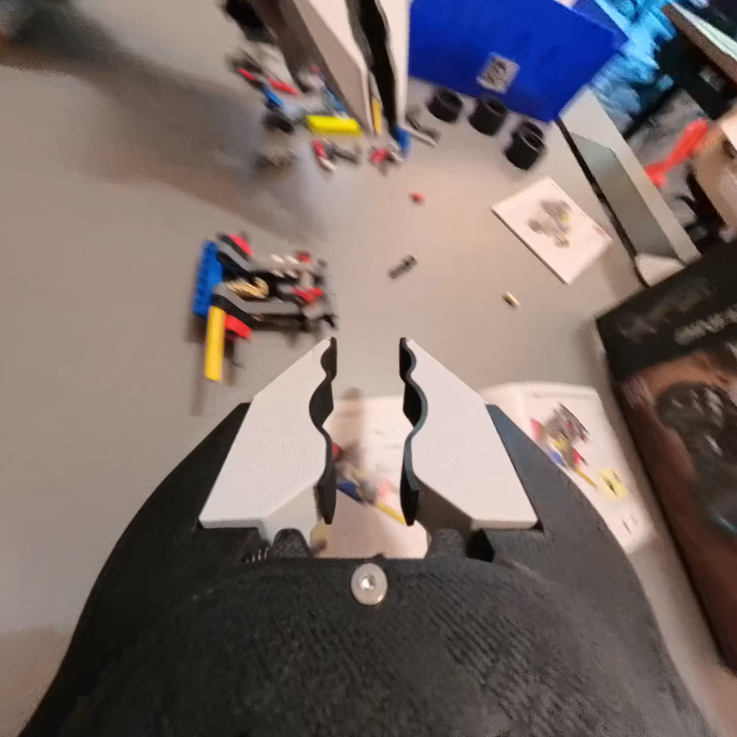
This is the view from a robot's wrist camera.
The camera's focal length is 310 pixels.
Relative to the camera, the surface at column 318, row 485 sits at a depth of 7.0 cm.
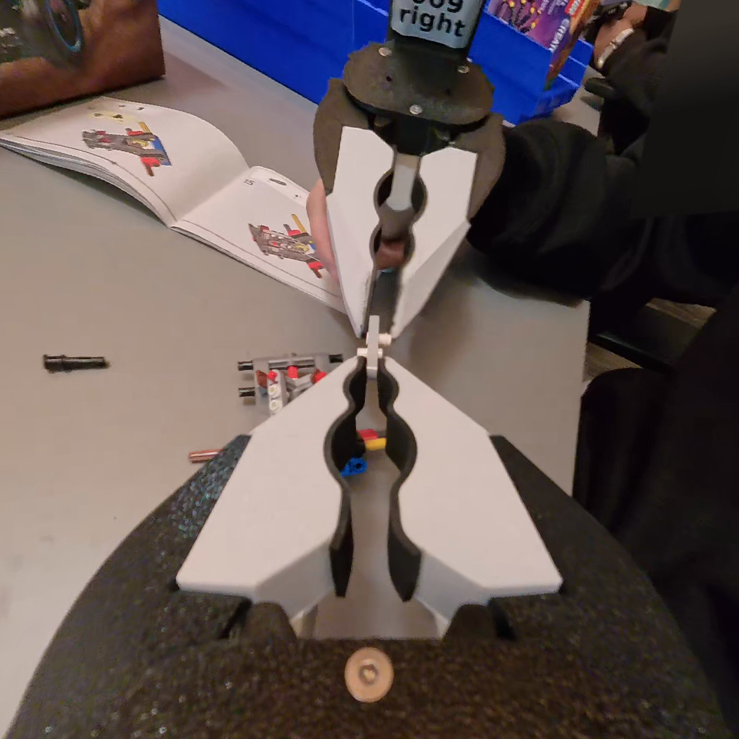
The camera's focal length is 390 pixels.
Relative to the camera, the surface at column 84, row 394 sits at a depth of 18.8 cm.
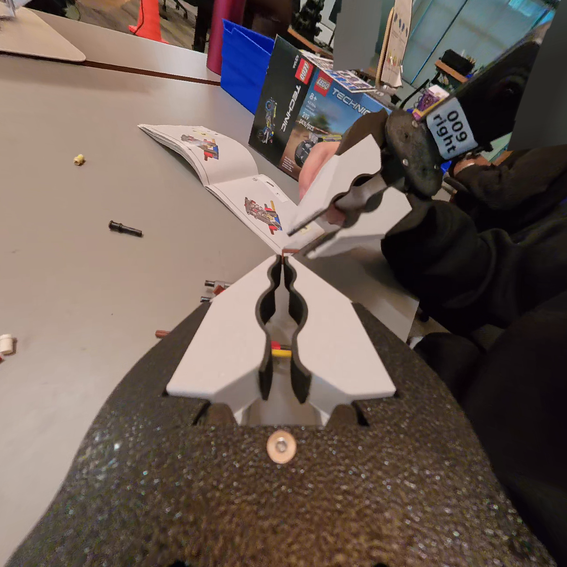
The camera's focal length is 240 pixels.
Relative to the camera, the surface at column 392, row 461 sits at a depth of 4.8 cm.
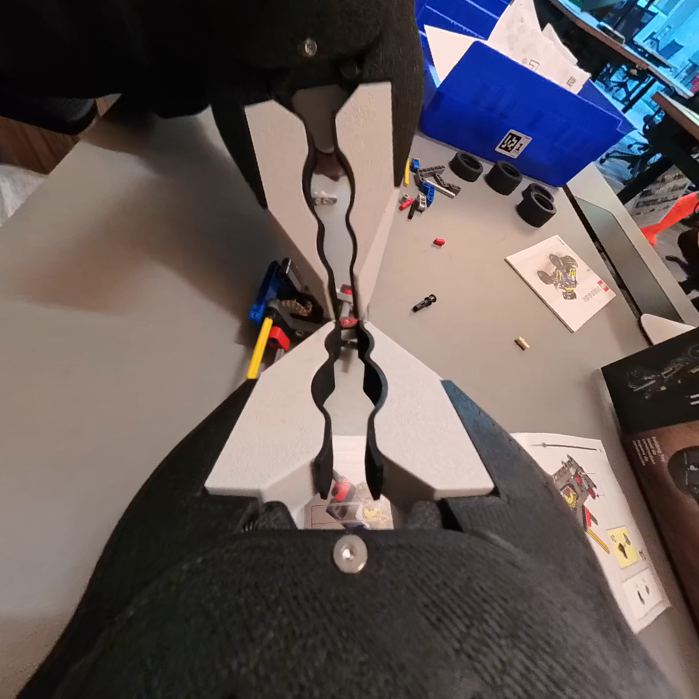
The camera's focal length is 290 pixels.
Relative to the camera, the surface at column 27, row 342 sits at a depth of 14.0 cm.
